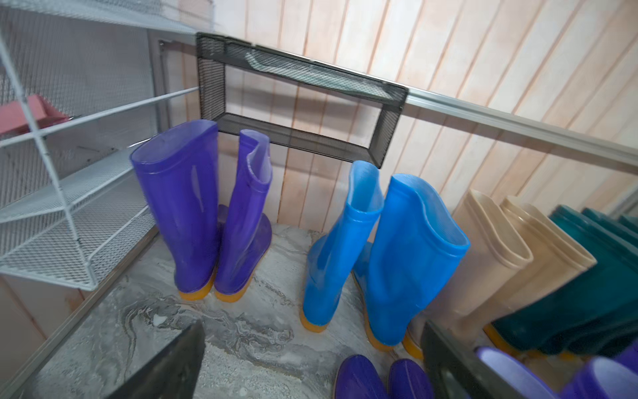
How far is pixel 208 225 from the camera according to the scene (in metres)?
0.373

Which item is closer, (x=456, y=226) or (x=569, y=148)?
(x=456, y=226)

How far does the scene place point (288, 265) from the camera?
0.516 m

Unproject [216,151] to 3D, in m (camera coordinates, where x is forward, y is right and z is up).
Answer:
(0.372, -0.162, 0.081)

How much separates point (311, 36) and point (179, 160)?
1.143 feet

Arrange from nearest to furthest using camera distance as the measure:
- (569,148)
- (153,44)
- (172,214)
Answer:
(172,214), (153,44), (569,148)

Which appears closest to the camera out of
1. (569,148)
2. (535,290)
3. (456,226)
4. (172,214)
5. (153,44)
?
(456,226)

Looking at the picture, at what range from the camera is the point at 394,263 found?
1.115 feet

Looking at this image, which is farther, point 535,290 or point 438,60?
point 438,60

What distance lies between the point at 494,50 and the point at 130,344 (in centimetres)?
80.7

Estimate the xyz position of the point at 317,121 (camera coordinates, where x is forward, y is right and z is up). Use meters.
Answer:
(0.521, 0.009, 0.181)

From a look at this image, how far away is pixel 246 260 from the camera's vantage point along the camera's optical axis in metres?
0.405

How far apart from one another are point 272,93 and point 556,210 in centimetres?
59.4

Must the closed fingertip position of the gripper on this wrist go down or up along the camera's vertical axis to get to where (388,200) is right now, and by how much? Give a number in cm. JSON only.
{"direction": "up", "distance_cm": 5.6}

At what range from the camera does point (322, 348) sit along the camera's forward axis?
1.267ft

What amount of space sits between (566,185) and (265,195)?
2.529ft

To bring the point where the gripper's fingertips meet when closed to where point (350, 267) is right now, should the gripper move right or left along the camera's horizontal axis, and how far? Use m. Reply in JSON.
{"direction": "right", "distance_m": 0.051}

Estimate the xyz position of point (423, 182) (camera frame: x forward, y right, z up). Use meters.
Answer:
(0.340, 0.169, 0.030)

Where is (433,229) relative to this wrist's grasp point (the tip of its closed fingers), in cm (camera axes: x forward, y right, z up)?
(15.9, 13.6, 2.3)

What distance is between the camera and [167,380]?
0.071 m

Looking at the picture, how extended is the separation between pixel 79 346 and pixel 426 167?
730 mm

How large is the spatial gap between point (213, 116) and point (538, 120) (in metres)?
0.701

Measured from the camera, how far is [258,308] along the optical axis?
42.1 centimetres

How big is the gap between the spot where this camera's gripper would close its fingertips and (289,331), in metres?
0.345

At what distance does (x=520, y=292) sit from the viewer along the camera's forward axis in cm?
32.6

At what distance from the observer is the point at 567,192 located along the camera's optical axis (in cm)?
58.2

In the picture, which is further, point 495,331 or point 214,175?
point 495,331
